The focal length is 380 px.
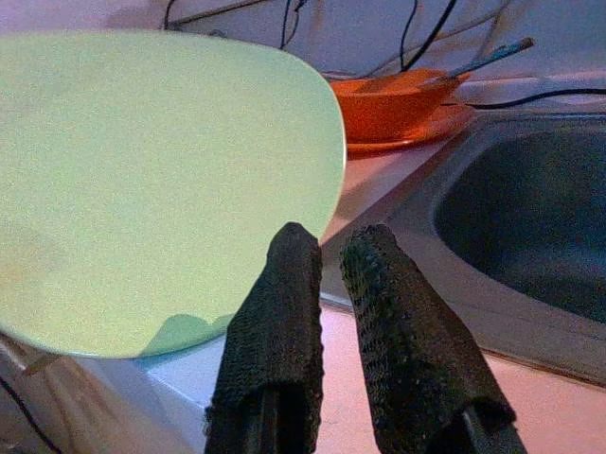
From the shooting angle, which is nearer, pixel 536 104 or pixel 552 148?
pixel 552 148

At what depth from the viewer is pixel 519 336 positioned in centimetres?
14.0

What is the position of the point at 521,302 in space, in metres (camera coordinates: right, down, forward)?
(0.091, 0.033, 0.157)

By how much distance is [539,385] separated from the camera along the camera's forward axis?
0.12 m

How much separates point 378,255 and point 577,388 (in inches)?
3.57

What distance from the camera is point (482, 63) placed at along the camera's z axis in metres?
0.36

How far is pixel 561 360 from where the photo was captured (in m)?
0.13

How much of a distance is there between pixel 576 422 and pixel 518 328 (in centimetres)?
3.9

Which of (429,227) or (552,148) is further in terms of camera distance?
(552,148)

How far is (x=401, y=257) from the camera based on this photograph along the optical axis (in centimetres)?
8.2

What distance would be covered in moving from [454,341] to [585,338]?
107 mm

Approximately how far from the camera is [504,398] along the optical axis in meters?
0.06

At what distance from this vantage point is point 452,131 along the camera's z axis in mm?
419

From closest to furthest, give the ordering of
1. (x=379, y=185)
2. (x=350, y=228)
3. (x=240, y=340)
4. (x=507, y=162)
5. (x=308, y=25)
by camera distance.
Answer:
1. (x=240, y=340)
2. (x=350, y=228)
3. (x=379, y=185)
4. (x=507, y=162)
5. (x=308, y=25)

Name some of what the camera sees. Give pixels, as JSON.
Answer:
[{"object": "plate", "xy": [161, 181]}]

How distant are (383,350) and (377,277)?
0.048 ft

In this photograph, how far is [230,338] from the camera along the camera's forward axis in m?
0.07

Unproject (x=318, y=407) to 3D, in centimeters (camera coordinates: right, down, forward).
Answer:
(0.3, 3.2, 6.5)
